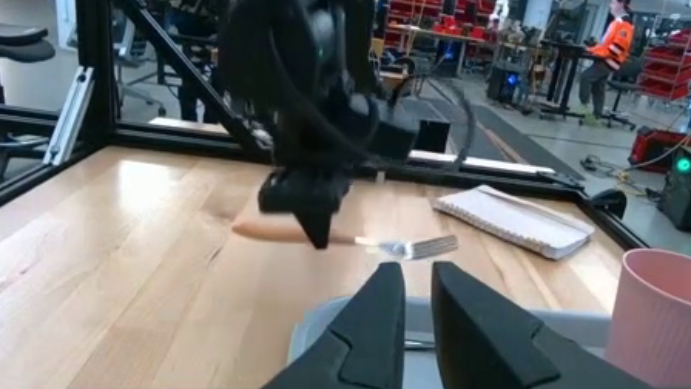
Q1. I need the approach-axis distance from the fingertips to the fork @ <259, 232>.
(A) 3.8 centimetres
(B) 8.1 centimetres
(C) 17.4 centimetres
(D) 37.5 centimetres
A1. D

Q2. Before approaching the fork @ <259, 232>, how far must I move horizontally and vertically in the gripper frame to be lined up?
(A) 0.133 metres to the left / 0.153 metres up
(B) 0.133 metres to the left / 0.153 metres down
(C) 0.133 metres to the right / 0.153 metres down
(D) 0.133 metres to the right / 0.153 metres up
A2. B

